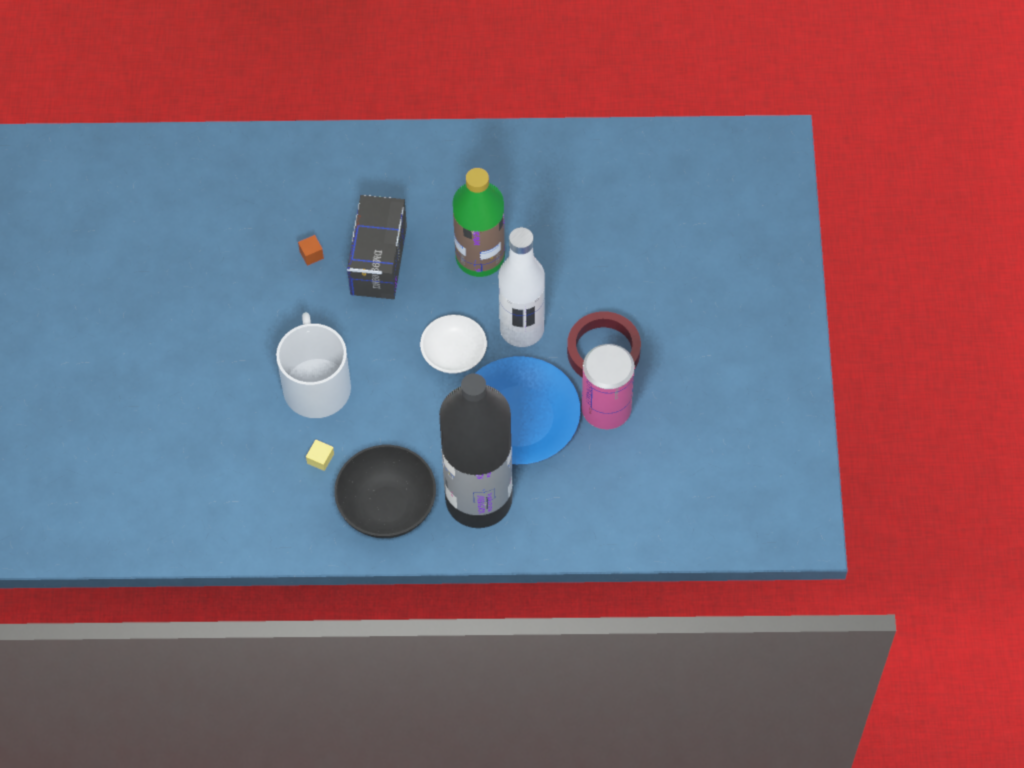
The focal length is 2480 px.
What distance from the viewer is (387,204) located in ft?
11.082

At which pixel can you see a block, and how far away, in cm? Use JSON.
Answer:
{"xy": [310, 250], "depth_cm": 339.7}

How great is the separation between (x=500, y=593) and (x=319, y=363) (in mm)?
772

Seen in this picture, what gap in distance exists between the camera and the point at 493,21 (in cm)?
451.5

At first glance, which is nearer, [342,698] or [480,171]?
[342,698]

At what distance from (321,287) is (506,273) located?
0.310 m

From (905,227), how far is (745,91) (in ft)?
1.282

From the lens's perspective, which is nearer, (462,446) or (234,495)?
(462,446)

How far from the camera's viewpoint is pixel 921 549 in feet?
13.140

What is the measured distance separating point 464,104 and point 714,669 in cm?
173.3

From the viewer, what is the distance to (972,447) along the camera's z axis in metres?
4.093

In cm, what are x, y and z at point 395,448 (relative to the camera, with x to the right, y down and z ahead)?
(-15.2, 8.4, 322.9)

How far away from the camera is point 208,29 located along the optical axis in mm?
4512

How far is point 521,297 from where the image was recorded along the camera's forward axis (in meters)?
3.235

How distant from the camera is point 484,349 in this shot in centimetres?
332.3

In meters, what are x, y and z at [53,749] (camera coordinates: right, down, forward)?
(-0.586, 0.467, 3.168)

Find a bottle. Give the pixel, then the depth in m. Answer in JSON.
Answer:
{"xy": [521, 292], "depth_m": 3.227}

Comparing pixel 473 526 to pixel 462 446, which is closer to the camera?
pixel 462 446

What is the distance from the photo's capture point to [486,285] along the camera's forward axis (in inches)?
133.77
